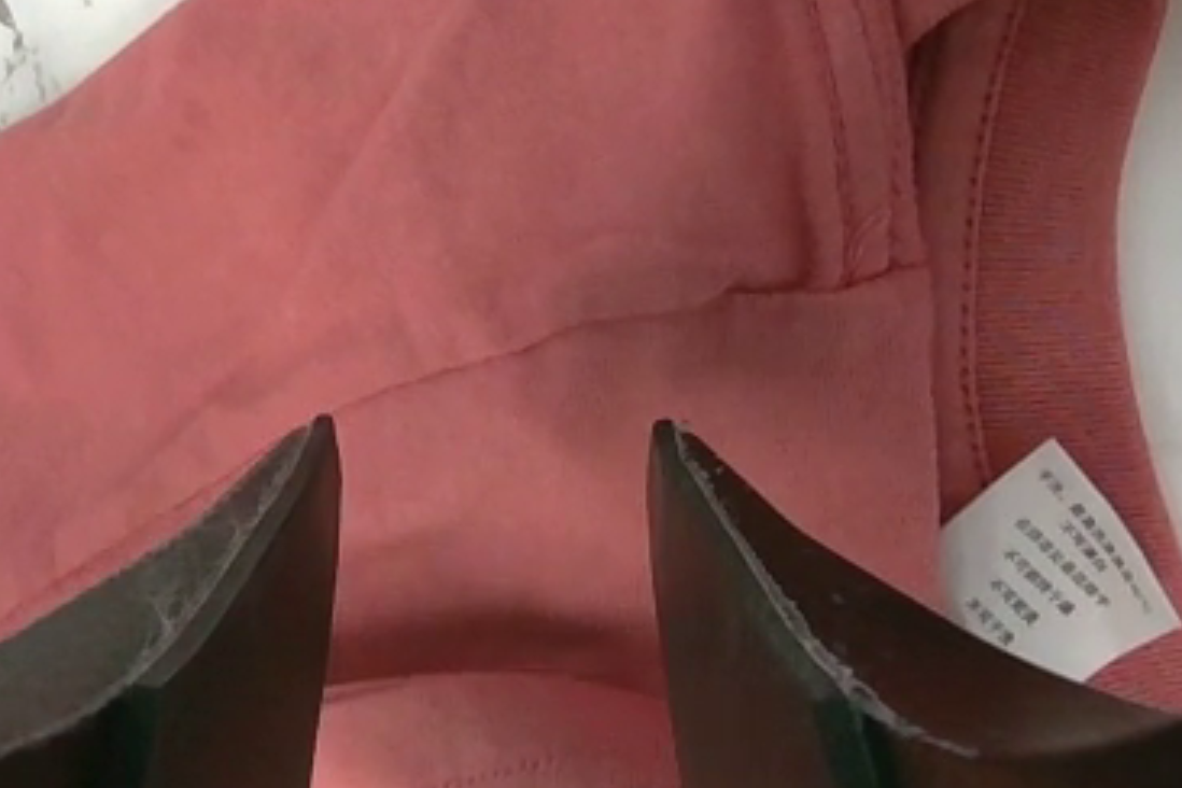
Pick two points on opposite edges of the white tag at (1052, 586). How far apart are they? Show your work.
Physical size ≈ 2.5 cm
Endpoints: (982, 495), (1108, 659)
Apparent size = √((1108 − 982)² + (659 − 495)²) = 207 px
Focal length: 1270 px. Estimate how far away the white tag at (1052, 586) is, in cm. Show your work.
Distance = focal length × physical size / apparent size = 1270 × 2.5 / 207 = 15.3 cm
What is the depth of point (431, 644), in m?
0.189
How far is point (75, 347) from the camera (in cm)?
22.1
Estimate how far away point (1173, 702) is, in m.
0.151
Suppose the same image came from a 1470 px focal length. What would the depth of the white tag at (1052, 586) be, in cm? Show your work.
Distance = focal length × physical size / apparent size = 1470 × 2.5 / 207 = 17.8 cm
